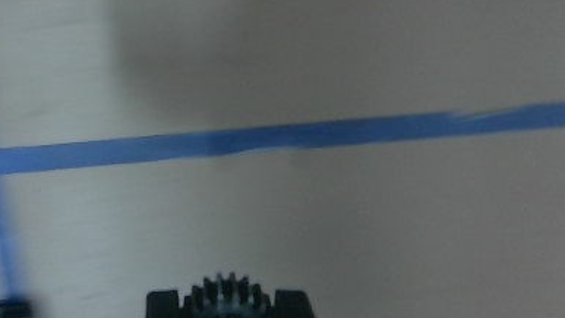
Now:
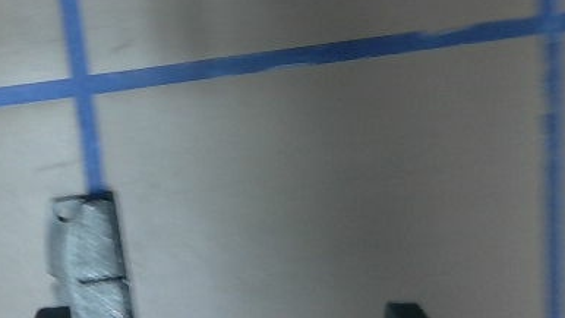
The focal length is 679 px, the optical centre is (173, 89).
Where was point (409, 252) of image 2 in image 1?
out of view
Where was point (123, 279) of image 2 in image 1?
out of view
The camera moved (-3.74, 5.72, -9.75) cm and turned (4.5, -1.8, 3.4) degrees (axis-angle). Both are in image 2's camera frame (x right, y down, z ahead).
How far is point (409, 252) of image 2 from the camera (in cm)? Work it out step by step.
Same point in image 1: out of view, so can't triangulate
Depth by eye: about 36.8 cm
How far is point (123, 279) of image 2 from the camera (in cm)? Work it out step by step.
Same point in image 1: out of view, so can't triangulate
Depth by eye: about 36.3 cm
